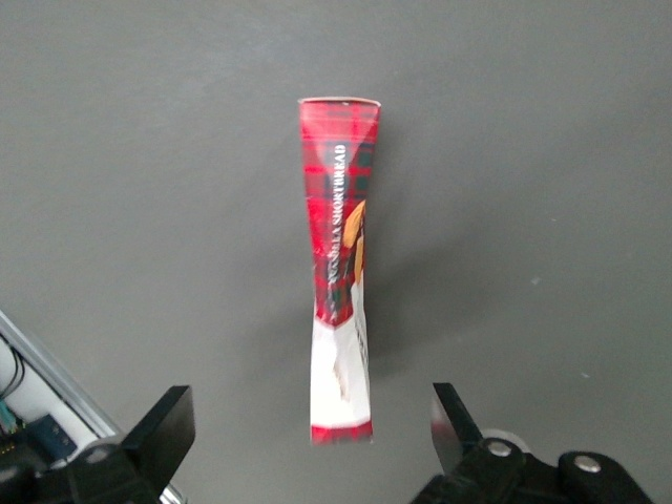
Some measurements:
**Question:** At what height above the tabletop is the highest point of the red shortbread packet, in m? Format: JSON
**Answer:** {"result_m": 0.106}

